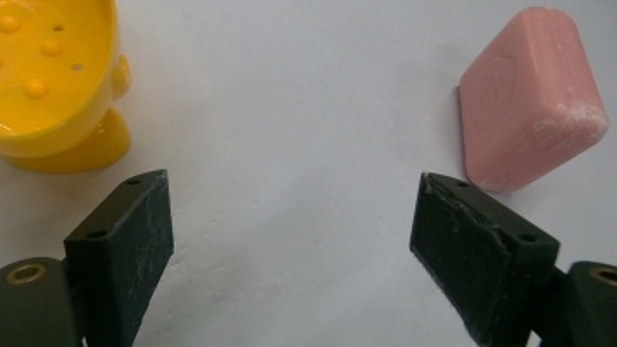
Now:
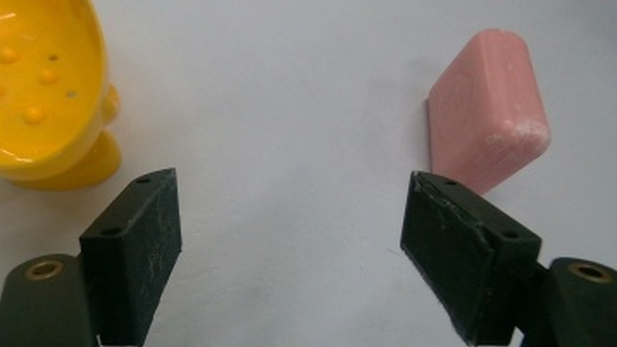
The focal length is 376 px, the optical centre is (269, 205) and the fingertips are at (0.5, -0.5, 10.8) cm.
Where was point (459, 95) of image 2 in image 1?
[498, 79]
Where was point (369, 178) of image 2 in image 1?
[397, 169]
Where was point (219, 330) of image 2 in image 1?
[235, 330]
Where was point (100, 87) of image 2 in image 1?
[110, 54]
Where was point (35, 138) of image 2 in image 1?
[35, 113]
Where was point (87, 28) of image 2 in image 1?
out of view
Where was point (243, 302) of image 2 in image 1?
[262, 300]
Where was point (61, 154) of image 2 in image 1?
[64, 127]
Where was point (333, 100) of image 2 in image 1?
[357, 86]
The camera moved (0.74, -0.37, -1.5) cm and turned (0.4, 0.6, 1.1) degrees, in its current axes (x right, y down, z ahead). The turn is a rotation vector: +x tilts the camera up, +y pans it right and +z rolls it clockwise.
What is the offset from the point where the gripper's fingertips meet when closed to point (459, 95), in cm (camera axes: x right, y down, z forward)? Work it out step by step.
Match in image 1: (498, 79)
Lens distortion: small
Corrected for the turn = (498, 79) rotated by (-0.4, -0.6, -1.1) degrees = (490, 78)
Shift in x = 490 - 459 = 31 px
Pixels from centre = 490 - 269 = 221 px
Depth = (focal length × move right - pixels from centre × move ahead) / shift = (376 × 0.74 - 221 × (-1.5)) / 31 = (278.24 - (-331.5)) / 31 = 609.74 / 31 = 19.7 cm
Right of the camera = (x - centre x) × depth / focal length = (459 - 269) × 19.7 / 376 = 10.0 cm
Down from the camera = (y - centre y) × depth / focal length = (95 - 205) × 19.7 / 376 = -5.8 cm
From the fingertips = (right, down, depth) - fingertips = (10.0, -5.8, 19.7) - (0.5, -0.5, 10.8) = (9.5, -5.3, 8.9) cm
Would closing now pinch that exact spot? no
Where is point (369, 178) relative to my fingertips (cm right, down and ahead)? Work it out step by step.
Match in image 1: (397, 169)
Lens distortion: small
Corrected for the turn = (397, 169) rotated by (-0.4, -0.6, -1.1) degrees = (392, 169)
Shift in x = 392 - 369 = 23 px
Pixels from centre = 392 - 269 = 123 px
Depth = (focal length × move right - pixels from centre × move ahead) / shift = (376 × 0.74 - 123 × (-1.5)) / 23 = (278.24 - (-184.5)) / 23 = 462.74 / 23 = 20.1 cm
Right of the camera = (x - centre x) × depth / focal length = (369 - 269) × 20.1 / 376 = 5.3 cm
Down from the camera = (y - centre y) × depth / focal length = (178 - 205) × 20.1 / 376 = -1.4 cm
From the fingertips = (right, down, depth) - fingertips = (5.3, -1.4, 20.1) - (0.5, -0.5, 10.8) = (4.8, -0.9, 9.3) cm
Would closing now pinch that exact spot? no
